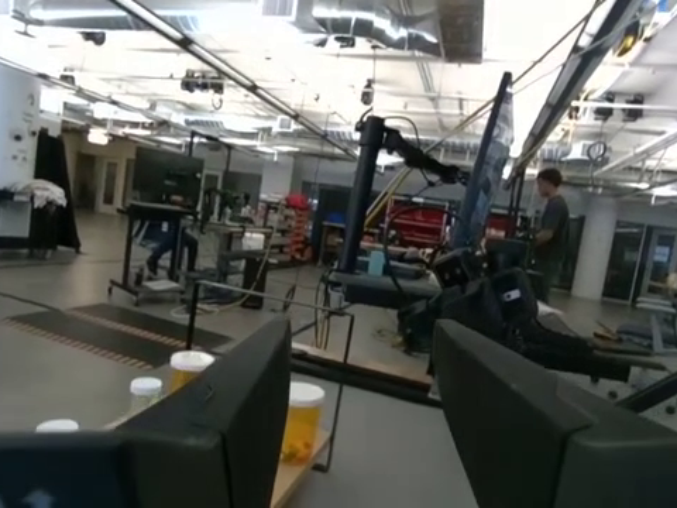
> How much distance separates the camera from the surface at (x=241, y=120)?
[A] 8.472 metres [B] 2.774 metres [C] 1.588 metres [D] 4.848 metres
[D]
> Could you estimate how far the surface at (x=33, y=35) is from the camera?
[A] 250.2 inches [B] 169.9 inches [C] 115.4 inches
[B]
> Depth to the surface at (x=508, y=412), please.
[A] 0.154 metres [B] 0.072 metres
[B]
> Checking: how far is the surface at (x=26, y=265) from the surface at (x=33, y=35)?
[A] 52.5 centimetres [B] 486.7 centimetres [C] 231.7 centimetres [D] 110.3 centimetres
[C]
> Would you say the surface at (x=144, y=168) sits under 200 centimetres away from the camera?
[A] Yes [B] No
[B]
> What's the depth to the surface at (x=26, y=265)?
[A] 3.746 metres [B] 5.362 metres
[A]
